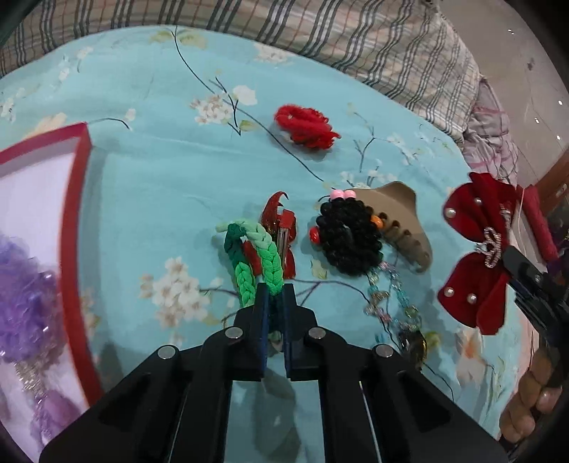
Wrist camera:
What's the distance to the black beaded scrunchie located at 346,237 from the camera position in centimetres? approx. 16.4 cm
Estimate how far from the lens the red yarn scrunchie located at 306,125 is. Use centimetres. approx. 19.2 cm
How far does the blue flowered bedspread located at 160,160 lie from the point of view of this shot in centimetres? approx. 15.9 cm
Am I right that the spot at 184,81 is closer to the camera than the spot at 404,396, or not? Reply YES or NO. NO
